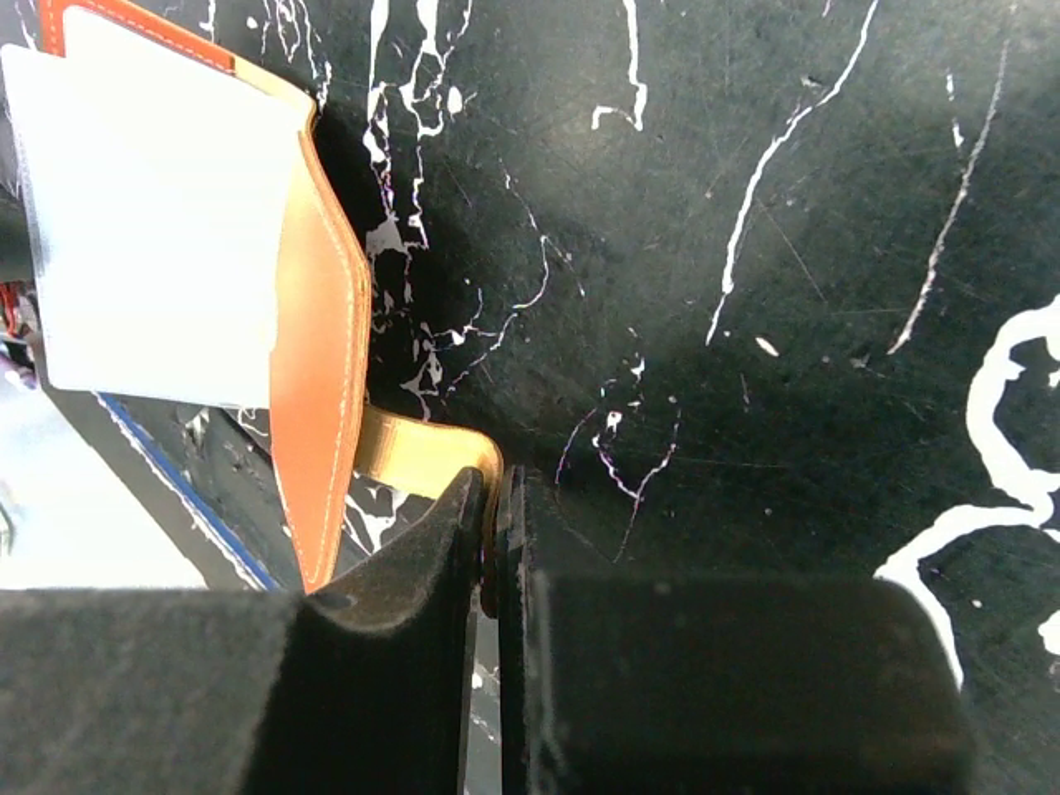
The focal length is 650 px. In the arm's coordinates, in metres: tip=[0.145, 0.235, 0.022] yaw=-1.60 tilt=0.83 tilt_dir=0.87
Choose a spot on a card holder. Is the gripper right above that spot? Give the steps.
Card holder: at (325, 431)
Spot straight below the gripper: (495, 477)
Gap right in the image ~ -0.028 m
Gap up in the image ~ 0.011 m
Image right, in the arm's axes = (cos(yaw), sin(yaw)) = (cos(-1.60), sin(-1.60)) = (-0.029, -1.000)
Image up, in the arm's axes = (-sin(yaw), cos(yaw)) = (1.000, -0.029)
Move = gap right * image right + gap up * image up = -0.028 * (-0.029, -1.000) + 0.011 * (1.000, -0.029) = (0.012, 0.028) m
Target = tip + move = (0.145, 0.235) + (0.012, 0.028) = (0.157, 0.263) m
Length of the move = sqrt(0.012**2 + 0.028**2) = 0.030 m
Lined up (within 0.02 m)? 0.030 >= 0.02, so no
